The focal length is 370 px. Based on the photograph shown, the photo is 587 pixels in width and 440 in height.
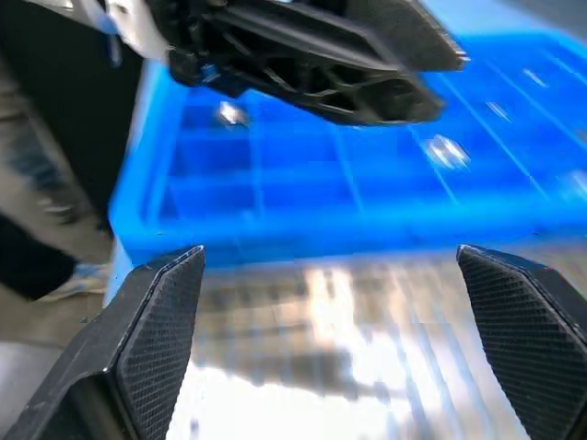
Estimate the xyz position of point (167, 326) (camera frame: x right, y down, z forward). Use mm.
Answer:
(-26, 22, 74)

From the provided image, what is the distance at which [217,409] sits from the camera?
15.3 cm

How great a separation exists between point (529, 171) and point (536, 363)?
0.623 feet

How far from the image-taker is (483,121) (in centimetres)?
25.2

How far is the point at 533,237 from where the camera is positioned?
0.613ft

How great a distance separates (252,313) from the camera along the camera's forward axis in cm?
18.1

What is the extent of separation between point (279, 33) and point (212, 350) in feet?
0.45

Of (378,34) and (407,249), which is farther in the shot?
(407,249)

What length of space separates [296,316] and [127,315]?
0.411 feet

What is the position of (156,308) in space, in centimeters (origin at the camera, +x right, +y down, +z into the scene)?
(-2.6, 1.7, 6.9)

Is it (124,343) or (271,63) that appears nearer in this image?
(124,343)

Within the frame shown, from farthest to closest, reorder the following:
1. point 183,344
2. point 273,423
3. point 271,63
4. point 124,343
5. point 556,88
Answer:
point 556,88, point 273,423, point 271,63, point 183,344, point 124,343

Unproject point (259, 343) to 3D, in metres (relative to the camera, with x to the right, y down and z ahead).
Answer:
(-0.016, 0.059, 0.174)

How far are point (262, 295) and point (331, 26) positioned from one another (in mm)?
131

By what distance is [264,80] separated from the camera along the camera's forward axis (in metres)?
0.11

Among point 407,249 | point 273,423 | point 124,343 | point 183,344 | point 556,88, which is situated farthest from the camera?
point 556,88

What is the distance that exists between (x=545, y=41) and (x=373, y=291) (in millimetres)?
284

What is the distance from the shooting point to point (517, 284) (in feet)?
0.25

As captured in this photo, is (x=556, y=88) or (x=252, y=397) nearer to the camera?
(x=252, y=397)

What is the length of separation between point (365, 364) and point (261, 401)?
51 millimetres

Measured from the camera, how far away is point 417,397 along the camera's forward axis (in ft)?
0.54

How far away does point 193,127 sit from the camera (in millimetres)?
252

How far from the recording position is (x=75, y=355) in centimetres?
5.9
